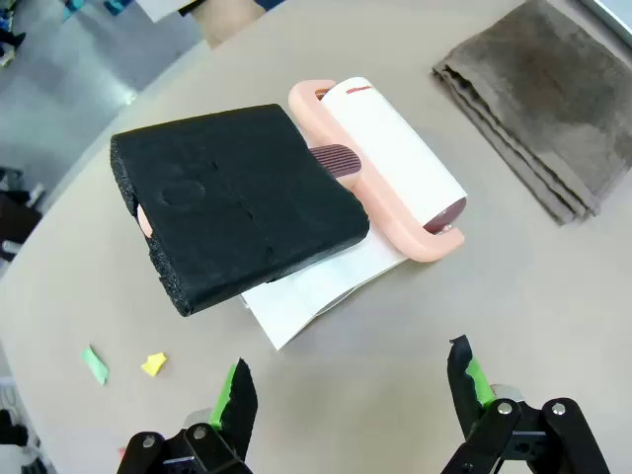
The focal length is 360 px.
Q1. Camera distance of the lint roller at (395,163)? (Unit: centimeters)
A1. 18.4

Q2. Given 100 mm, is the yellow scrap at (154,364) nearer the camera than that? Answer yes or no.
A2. No.

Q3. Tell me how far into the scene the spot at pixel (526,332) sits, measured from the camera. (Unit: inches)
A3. 8.5

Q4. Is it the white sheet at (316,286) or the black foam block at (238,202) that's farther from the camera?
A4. white sheet

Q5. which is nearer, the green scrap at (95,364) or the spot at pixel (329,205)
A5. spot at pixel (329,205)

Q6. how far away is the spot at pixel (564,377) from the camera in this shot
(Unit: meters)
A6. 0.205

